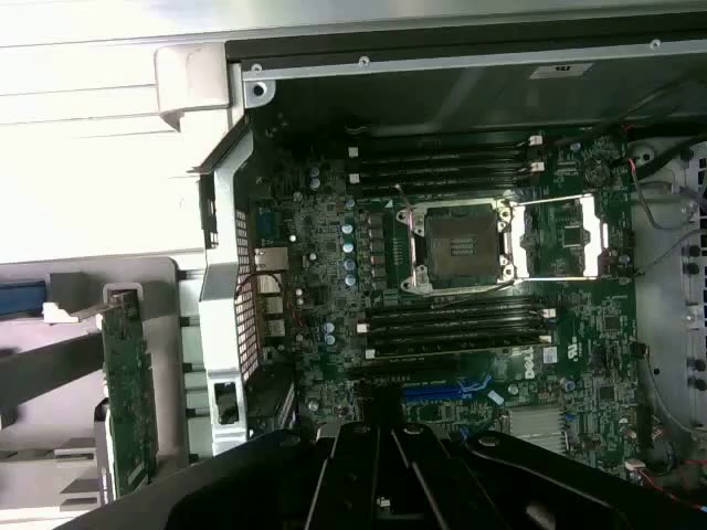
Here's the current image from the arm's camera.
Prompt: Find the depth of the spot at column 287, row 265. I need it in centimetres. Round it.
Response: 32 cm.

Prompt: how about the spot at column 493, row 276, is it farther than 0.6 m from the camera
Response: Nope.

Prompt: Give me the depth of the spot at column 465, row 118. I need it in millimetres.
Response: 321 mm.

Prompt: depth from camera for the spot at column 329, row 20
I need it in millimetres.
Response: 361 mm.

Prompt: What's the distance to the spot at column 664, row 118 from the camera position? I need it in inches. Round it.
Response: 14 in.

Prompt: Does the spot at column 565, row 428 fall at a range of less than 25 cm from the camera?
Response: Nope.

